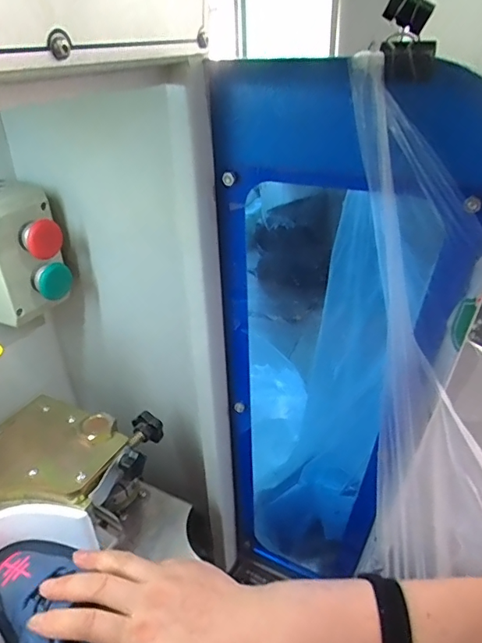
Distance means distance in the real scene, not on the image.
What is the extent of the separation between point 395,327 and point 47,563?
37.2cm

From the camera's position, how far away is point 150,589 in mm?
348

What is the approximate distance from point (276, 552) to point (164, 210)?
1.511ft

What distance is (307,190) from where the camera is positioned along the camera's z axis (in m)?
0.357

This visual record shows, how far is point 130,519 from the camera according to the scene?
0.513m

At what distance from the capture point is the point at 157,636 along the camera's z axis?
1.058 ft

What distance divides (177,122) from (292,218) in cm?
11.5

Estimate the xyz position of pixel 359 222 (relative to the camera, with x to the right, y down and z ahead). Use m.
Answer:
(0.090, -0.075, 0.357)

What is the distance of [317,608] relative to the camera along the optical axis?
32.4 centimetres

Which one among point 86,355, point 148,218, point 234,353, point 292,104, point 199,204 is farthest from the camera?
point 86,355

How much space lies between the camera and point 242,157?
37.1 cm

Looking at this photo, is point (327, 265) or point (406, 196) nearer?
point (406, 196)

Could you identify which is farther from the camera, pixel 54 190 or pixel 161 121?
pixel 54 190

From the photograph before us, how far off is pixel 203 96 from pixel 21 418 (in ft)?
1.241

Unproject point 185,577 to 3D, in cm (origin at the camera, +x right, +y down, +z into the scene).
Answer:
(-4.2, 19.3, 35.5)

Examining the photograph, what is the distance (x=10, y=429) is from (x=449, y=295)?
1.445ft

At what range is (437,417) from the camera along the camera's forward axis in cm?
39.2

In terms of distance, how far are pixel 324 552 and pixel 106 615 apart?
0.329 m

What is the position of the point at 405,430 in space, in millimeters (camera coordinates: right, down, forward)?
(142, 94, 406)

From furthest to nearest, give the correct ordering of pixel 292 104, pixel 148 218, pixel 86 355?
pixel 86 355
pixel 148 218
pixel 292 104

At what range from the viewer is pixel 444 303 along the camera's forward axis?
0.342m

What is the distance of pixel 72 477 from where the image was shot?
0.435 meters

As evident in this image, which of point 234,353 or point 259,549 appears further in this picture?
point 259,549
